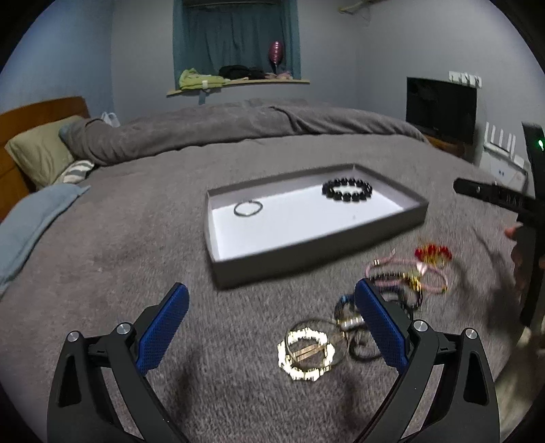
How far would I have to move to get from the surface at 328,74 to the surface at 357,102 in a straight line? 54.3 centimetres
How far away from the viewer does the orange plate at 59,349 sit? can't see any orange plate
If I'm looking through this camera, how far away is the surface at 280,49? 203.8 centimetres
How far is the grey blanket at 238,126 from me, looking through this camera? 76.2 centimetres
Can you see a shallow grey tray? yes
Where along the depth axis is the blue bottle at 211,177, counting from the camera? can't see any blue bottle
